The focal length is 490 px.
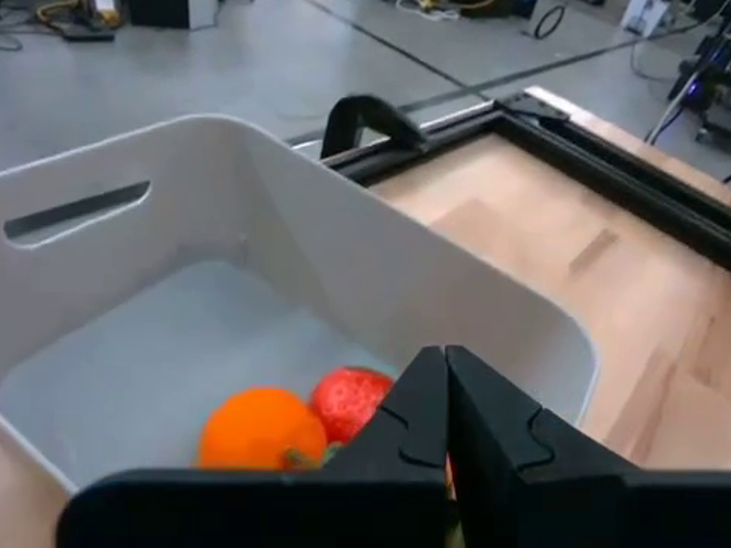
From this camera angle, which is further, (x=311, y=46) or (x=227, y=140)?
(x=311, y=46)

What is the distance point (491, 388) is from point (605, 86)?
4113mm

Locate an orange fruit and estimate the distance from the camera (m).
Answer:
[262, 430], 0.171 m

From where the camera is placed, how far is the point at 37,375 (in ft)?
0.671

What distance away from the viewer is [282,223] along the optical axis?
241 mm

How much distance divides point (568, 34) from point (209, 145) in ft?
16.694

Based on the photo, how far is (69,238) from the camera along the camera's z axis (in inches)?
7.82

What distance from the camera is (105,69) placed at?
2.229m

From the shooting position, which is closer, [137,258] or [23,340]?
[23,340]

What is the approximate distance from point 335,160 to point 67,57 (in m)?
2.440

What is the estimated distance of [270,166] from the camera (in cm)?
22.9

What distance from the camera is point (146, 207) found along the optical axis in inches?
8.75

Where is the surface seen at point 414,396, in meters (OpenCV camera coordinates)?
(0.008, 0.020, 0.078)

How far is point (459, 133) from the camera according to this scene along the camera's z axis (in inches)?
16.63

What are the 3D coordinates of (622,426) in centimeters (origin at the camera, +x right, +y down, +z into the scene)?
(13.3, 7.9, 24.4)

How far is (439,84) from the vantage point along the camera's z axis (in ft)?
9.558

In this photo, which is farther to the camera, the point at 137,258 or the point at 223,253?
the point at 223,253

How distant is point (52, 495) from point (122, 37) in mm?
2819
